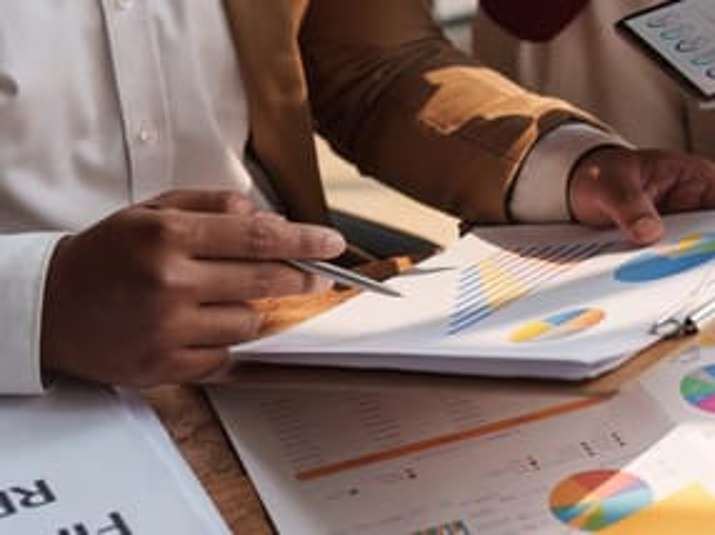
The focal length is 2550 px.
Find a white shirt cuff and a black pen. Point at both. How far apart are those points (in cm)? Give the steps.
White shirt cuff: pixel (553, 173), depth ≈ 134.2 cm
Black pen: pixel (343, 276), depth ≈ 117.5 cm
Gap across the image ≈ 10.0 cm
Depth gap = 134.2 - 117.5 = 16.7 cm
Straight-line distance = √(gap across the image² + depth gap²) = √(10.0² + 16.7²) = 19.5 cm
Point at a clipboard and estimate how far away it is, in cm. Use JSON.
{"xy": [563, 293], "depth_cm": 121.5}
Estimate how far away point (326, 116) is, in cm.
147.6
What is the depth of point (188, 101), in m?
1.371
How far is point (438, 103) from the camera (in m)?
1.415
